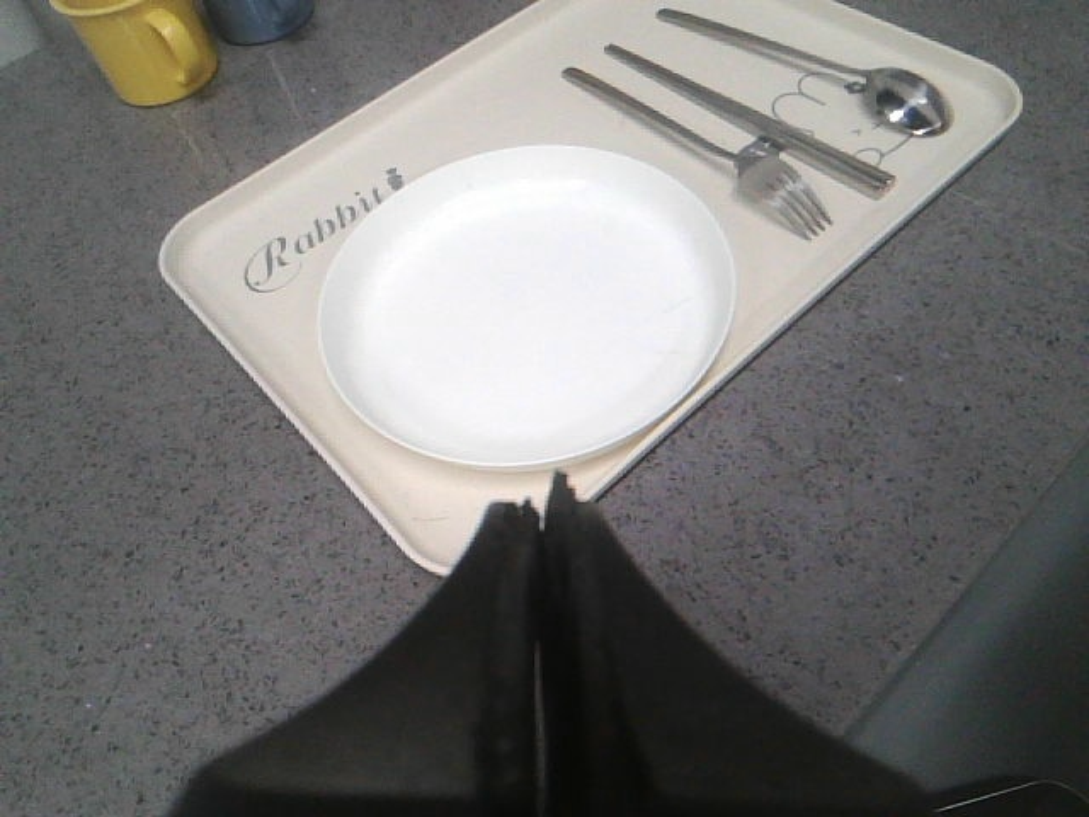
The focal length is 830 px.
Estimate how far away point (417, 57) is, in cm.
51.8
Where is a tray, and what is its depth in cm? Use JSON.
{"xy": [247, 256], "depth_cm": 42.7}
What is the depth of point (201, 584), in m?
0.323
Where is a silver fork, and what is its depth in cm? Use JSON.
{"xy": [769, 182], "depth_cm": 39.2}
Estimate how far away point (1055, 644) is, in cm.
27.6
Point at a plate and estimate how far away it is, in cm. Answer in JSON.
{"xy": [531, 302], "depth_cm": 38.1}
